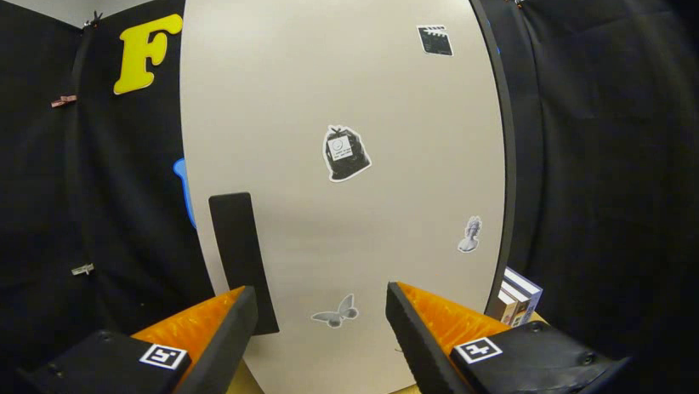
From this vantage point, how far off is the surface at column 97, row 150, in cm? 61.0 cm
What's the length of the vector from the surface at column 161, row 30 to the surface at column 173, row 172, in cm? 56.6 cm
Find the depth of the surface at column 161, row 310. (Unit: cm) 74.7 cm
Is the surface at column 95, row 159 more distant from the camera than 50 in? no
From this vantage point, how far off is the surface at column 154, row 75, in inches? 24.8 in
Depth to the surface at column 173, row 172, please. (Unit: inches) 27.5 in
